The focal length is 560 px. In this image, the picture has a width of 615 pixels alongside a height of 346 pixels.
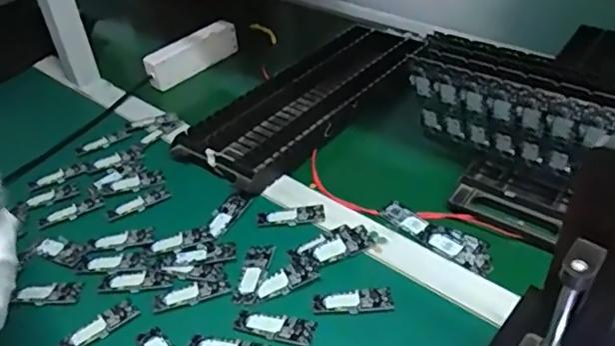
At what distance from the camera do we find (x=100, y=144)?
768 mm

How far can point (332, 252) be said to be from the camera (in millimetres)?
575

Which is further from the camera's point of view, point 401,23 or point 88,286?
point 401,23

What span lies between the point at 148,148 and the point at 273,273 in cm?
29.8

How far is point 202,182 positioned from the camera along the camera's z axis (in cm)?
68.3

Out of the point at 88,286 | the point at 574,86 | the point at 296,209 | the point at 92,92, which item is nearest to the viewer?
the point at 574,86

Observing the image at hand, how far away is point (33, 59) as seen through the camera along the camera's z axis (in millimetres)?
977

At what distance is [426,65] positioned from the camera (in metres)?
0.58

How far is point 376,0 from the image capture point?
1.27 m

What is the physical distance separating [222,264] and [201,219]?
0.07m

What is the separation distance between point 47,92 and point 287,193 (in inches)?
24.62

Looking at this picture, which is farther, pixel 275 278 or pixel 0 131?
pixel 0 131

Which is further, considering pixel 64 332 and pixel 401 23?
pixel 401 23

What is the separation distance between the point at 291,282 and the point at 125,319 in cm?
16.0

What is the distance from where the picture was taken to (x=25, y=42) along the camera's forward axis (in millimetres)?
956

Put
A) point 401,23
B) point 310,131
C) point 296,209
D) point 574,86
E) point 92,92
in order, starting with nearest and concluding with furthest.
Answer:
point 574,86 < point 296,209 < point 310,131 < point 92,92 < point 401,23

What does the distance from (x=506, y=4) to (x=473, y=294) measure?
90.0cm

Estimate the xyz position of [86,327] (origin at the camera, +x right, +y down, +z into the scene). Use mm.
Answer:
(-207, 145, 529)

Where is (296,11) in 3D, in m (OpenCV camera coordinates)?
(-0.023, -0.326, 1.141)

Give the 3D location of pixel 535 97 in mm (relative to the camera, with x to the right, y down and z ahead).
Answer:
(211, -70, 523)

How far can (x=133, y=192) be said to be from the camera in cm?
68.4

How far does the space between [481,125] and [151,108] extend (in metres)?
0.53

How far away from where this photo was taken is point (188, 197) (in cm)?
66.4
